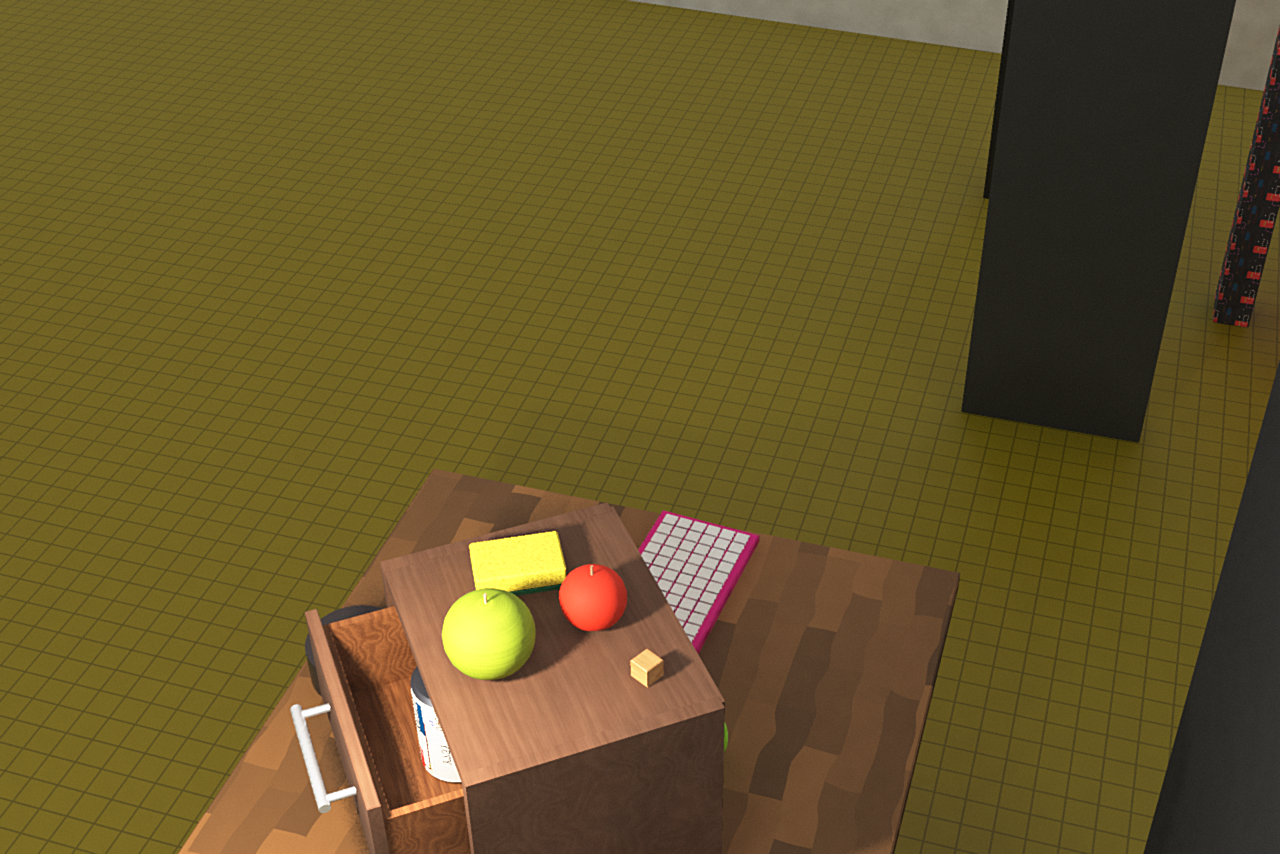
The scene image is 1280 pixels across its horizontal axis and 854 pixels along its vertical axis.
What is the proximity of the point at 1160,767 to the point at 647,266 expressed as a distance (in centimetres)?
169.1

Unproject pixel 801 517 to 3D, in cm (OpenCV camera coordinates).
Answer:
(30.1, 16.9, 301.8)

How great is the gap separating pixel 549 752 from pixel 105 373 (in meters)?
2.329

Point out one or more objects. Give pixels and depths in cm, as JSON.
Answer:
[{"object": "cube", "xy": [647, 667], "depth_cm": 143.2}]

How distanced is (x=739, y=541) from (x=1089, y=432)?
1426mm

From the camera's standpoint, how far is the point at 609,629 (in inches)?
59.03

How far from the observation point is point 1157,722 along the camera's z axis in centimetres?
260.7

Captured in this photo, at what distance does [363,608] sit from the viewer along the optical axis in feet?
6.134

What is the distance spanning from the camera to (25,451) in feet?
10.552

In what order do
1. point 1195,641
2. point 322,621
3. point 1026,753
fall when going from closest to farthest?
point 322,621 < point 1026,753 < point 1195,641

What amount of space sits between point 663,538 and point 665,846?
558 millimetres

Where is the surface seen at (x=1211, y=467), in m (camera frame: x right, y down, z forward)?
(1.100, 0.078, 3.112)

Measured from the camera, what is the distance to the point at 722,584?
194.0cm

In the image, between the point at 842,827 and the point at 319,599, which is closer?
the point at 842,827

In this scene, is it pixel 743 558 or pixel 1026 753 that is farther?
pixel 1026 753

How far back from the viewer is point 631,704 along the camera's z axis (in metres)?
1.425

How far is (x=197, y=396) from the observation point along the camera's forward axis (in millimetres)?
3352

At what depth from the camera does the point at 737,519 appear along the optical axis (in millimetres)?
3017
